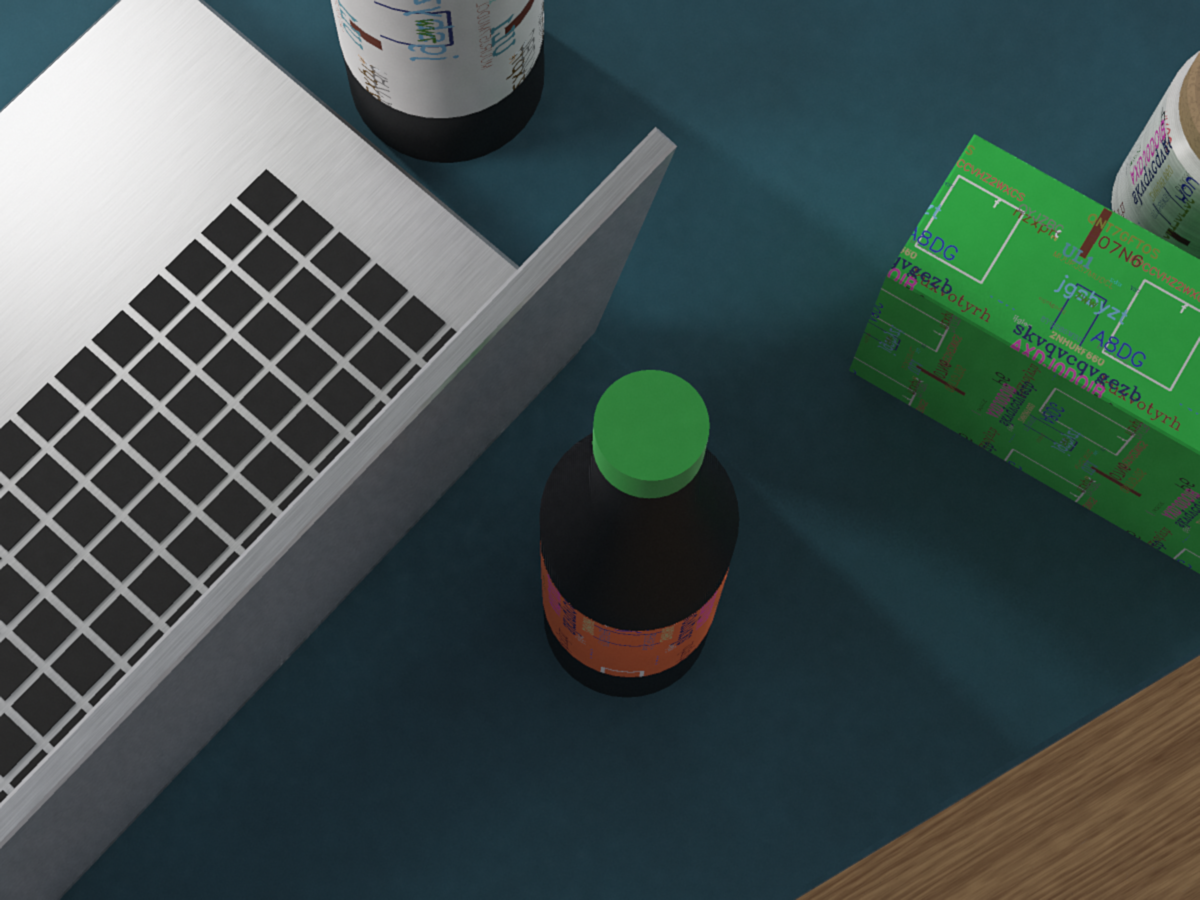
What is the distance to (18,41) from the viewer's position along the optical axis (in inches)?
33.04

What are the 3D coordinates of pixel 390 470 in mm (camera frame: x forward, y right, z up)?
(615, -60, -6)

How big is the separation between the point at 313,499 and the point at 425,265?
249 mm

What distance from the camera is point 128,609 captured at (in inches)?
30.00

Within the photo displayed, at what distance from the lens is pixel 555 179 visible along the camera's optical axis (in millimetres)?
826

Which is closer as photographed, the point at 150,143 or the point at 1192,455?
the point at 1192,455

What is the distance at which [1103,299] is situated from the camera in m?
0.710

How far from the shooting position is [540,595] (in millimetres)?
779

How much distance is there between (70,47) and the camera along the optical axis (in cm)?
82.6

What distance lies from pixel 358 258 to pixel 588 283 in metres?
0.158

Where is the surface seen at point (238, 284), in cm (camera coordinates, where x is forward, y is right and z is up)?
(79.8, -13.4, 6.1)

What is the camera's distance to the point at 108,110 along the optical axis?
0.818m

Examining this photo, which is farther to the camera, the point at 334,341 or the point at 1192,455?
the point at 334,341

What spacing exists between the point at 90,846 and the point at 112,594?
0.330ft

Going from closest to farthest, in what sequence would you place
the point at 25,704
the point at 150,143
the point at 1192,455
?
the point at 1192,455, the point at 25,704, the point at 150,143

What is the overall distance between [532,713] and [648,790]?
0.049 metres

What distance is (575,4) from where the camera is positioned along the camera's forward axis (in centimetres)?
84.8

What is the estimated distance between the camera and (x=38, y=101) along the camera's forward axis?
0.819 m

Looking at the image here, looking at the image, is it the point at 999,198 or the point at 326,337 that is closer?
the point at 999,198

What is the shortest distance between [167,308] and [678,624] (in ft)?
0.820

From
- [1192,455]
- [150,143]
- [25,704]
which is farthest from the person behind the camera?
[150,143]

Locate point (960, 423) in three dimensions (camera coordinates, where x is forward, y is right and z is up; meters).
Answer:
(0.788, 0.132, 0.010)
